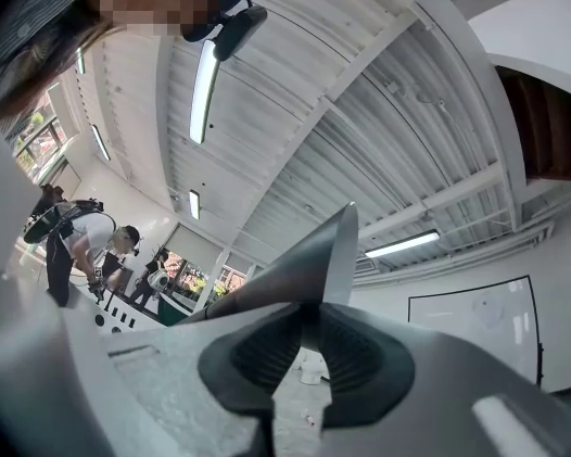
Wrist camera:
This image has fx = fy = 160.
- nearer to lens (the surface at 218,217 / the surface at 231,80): The surface at 231,80
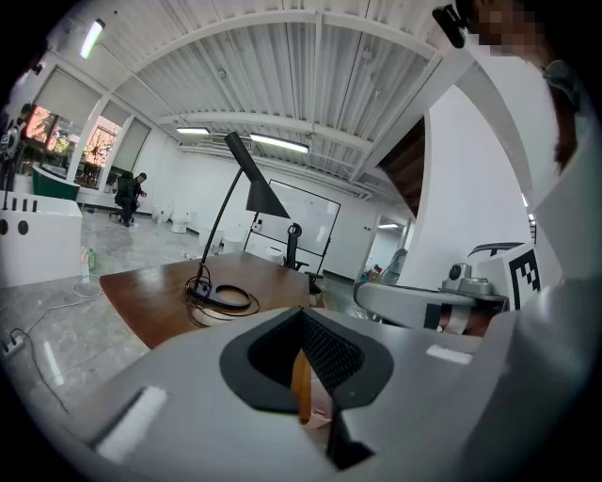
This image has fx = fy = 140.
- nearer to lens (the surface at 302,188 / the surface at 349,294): The surface at 349,294
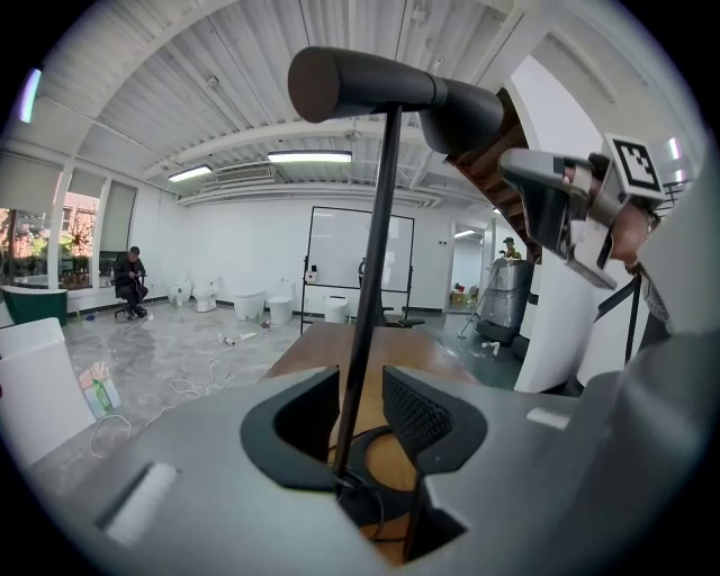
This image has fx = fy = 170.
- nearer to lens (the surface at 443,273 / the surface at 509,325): The surface at 509,325
